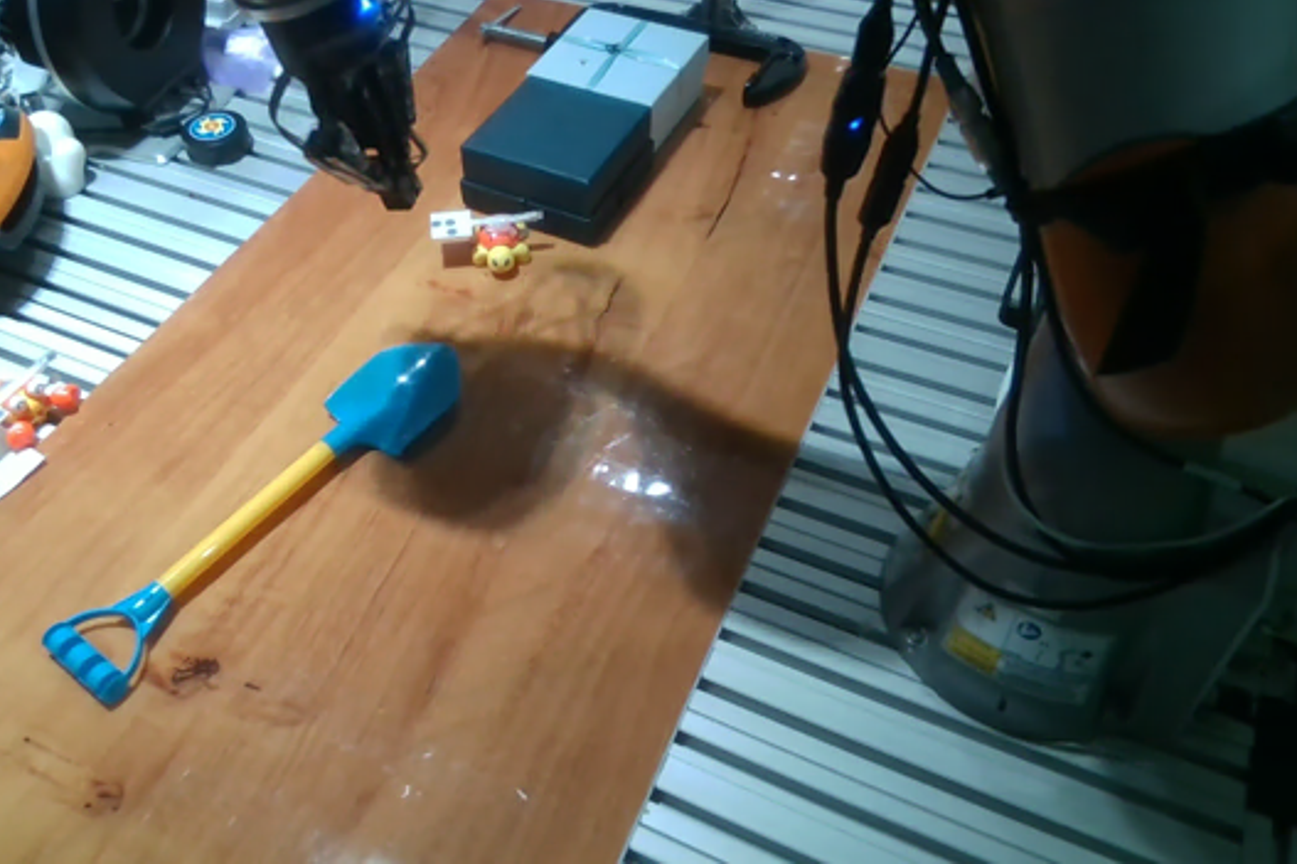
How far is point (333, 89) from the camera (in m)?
0.742
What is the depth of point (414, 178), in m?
0.841
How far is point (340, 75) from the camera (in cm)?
73.3
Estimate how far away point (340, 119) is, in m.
0.754
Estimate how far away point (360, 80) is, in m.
0.767
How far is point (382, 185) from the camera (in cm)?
82.1
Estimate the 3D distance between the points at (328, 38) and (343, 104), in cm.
4.9
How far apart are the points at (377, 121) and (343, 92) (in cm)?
3.7
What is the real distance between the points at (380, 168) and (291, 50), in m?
0.104
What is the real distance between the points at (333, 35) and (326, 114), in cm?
5.5
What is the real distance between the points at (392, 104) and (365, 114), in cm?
3.3
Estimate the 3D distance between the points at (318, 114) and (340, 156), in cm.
3.2
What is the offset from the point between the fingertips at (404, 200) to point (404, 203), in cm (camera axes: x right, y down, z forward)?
0.2, 0.5, -1.5
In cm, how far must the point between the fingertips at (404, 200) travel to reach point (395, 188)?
2.5
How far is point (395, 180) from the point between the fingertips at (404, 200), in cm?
3.1
